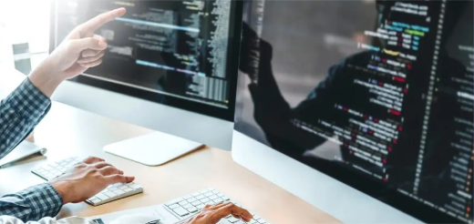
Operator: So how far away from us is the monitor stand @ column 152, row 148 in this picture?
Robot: 6.1 ft.
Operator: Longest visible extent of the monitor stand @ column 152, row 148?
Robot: 0.7 ft.
